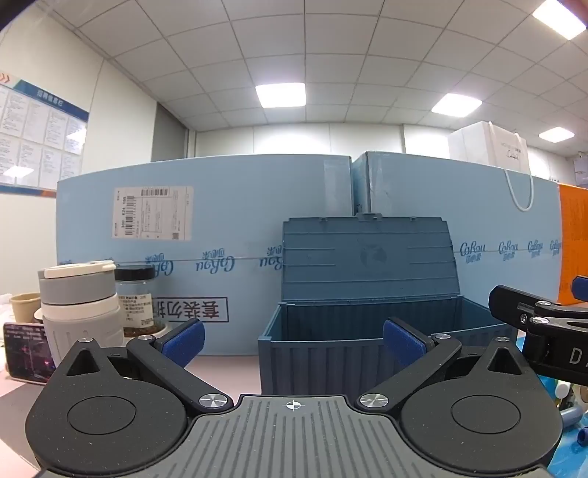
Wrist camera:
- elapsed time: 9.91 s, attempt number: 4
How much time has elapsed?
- 9.91 s
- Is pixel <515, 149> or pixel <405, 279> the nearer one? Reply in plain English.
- Comparing pixel <515, 149> and pixel <405, 279>, the smaller distance from the camera belongs to pixel <405, 279>.
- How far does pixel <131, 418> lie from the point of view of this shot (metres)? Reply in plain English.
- Judging by eye, pixel <131, 418> is 0.045 m from the camera.
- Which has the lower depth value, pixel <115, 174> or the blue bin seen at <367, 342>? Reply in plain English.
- Of pixel <115, 174> and the blue bin seen at <367, 342>, the lower depth value goes to the blue bin seen at <367, 342>.
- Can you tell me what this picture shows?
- A robot gripper faces an open, dark container on a table, with large boxes behind it, jars on the left and a tiled ceiling with bright lights above.
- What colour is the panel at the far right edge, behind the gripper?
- Orange
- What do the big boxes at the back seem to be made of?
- Cardboard
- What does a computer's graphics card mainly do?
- It renders images for the display
